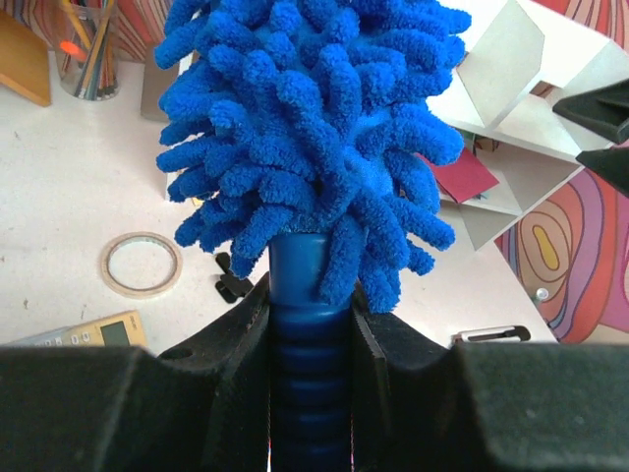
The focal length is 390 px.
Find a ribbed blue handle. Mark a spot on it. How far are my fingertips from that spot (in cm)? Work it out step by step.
Where the fingertips would meet: pixel (310, 282), depth ≈ 14.9 cm
Ribbed blue handle: pixel (311, 379), depth ≈ 10.1 cm
Forward = object depth - fingertip depth = 10.1 - 14.9 = -4.8 cm
Right of the fingertips ≈ 0.1 cm
Down from the fingertips ≈ 2.0 cm
Straight-line distance = √(forward² + right² + down²) = √((-4.8)² + 0.1² + 2.0²) = 5.2 cm
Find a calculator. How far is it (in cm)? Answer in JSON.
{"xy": [116, 329], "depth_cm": 41.6}
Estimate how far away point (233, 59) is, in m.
0.099
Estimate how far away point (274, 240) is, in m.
0.106
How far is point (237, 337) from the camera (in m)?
0.086
